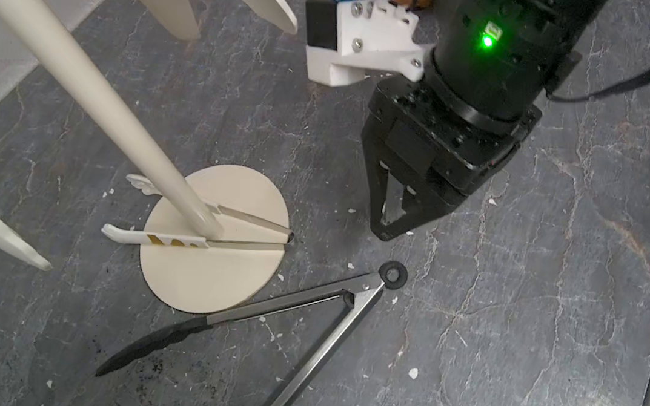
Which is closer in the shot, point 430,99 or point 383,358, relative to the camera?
point 430,99

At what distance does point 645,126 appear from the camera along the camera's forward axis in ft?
1.20

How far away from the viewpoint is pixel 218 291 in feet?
1.16

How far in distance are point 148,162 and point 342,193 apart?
0.17 metres

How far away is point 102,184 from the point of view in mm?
433

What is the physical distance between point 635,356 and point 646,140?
189 mm

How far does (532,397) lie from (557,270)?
0.321 ft

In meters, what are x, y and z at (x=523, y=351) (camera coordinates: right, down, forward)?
(0.152, 0.106, 0.293)

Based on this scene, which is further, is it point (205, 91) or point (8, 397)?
point (205, 91)

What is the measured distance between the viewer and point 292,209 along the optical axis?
0.38m

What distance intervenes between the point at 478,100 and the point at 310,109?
261mm

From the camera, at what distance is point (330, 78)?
24.2cm

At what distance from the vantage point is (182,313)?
0.35m

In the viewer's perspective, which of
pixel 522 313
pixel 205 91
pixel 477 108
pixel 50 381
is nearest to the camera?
pixel 477 108

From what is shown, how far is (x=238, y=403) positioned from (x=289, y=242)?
0.13 m

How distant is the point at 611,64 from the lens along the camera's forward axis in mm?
402

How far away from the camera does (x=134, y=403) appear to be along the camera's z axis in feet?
1.06

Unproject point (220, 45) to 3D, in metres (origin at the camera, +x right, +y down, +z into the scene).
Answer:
(-0.120, -0.171, 0.501)

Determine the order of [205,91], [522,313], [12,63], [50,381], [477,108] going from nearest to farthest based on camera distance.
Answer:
[477,108], [522,313], [50,381], [205,91], [12,63]

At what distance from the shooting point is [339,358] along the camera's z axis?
1.030 ft

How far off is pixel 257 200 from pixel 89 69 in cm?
18.5

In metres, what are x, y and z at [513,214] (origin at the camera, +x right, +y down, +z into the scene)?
(0.165, 0.010, 0.346)

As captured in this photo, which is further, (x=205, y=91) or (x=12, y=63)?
(x=12, y=63)
